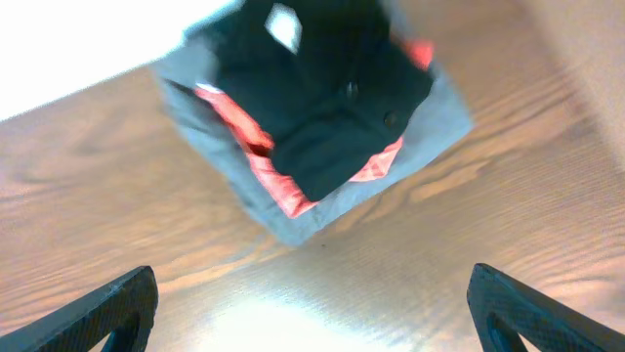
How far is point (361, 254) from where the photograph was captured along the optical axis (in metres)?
0.434

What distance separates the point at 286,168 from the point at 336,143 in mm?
60

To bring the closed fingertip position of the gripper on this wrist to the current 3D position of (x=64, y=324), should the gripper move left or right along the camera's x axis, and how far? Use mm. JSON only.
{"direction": "left", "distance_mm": 49}

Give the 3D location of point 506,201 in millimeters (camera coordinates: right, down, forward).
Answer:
(270, 37, 431)

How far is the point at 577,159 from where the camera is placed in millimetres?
433

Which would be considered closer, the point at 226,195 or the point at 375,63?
the point at 375,63

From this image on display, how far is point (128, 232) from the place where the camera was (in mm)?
461

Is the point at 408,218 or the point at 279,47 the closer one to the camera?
the point at 279,47

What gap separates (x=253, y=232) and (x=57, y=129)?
0.354 meters

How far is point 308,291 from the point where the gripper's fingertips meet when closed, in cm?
35.9

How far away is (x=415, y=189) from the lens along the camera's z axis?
1.452 ft

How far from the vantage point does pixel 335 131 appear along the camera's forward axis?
0.985 ft

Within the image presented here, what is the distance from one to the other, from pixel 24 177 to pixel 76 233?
0.126m

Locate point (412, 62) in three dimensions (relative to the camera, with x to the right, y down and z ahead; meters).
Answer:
(0.096, -0.104, 0.292)

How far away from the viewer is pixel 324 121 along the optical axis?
0.980ft

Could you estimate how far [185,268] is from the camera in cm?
44.7

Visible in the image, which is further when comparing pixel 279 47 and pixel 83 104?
pixel 83 104

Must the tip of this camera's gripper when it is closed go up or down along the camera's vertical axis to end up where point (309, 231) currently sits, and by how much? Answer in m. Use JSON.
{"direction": "down", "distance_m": 0.034}

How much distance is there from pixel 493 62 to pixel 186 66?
42.8 cm

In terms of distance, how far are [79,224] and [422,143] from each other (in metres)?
0.499

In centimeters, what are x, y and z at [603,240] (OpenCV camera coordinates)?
(38.8, 8.6, 41.5)

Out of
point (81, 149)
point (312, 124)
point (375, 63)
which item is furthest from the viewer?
point (81, 149)

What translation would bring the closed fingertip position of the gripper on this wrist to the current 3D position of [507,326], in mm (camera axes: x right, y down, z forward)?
(49, 2, -18)

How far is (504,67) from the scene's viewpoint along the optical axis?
46.0 cm

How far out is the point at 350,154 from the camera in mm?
312

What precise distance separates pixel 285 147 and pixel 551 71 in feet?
1.367

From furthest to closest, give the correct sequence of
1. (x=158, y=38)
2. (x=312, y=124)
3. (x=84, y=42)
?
(x=158, y=38) > (x=84, y=42) > (x=312, y=124)
